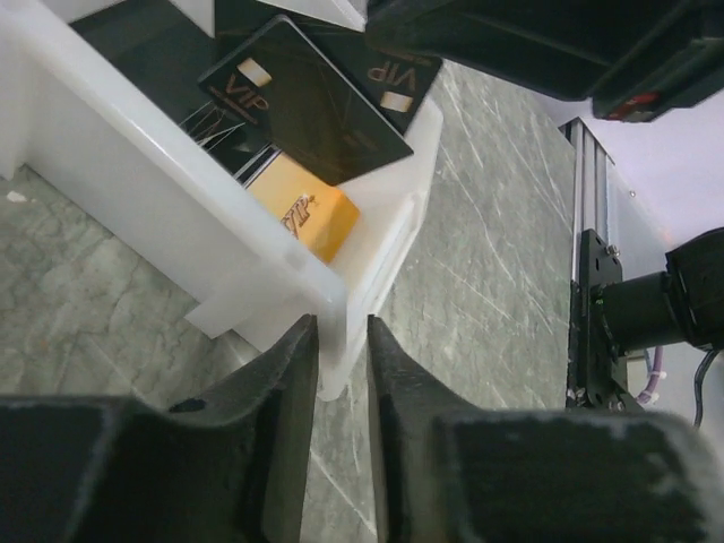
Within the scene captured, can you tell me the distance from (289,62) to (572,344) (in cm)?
32.7

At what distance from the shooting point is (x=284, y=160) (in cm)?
22.1

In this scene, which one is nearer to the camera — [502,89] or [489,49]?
[489,49]

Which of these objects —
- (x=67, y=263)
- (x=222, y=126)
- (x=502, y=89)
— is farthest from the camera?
(x=502, y=89)

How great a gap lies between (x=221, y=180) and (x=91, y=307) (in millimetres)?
81

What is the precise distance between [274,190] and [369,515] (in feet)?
0.520

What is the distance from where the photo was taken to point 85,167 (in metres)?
0.146

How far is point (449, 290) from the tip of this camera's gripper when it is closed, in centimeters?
15.7

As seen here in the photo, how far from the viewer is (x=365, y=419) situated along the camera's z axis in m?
0.219

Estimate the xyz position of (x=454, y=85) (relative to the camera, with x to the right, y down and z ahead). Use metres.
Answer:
(0.083, -0.168, 0.392)

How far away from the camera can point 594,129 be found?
58.3cm

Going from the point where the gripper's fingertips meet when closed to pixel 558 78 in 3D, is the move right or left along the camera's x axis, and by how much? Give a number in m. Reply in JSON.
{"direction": "right", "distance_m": 0.065}

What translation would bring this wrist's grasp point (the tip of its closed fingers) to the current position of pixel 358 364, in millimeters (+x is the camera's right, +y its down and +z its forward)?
(-3, 28, 78)

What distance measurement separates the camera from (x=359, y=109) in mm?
186

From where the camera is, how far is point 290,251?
0.128 meters

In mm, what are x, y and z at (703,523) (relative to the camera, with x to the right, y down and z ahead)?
(23, 17, 29)

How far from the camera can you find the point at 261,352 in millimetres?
108

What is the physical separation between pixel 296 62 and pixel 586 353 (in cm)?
32.8

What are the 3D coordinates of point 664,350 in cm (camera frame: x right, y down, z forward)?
(35.0, 8.7, 50.5)

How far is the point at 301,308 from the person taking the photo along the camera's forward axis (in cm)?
14.3

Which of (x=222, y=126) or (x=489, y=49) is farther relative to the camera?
(x=222, y=126)

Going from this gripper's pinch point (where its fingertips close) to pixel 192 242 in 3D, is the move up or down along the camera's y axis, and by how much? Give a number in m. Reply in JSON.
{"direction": "up", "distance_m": 0.030}

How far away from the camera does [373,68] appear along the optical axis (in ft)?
0.557

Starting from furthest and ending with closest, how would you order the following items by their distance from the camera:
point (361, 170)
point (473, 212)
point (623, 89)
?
point (473, 212)
point (361, 170)
point (623, 89)

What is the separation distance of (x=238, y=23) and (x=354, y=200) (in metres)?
0.107

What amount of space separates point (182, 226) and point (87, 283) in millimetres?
47

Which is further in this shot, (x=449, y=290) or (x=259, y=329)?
(x=449, y=290)
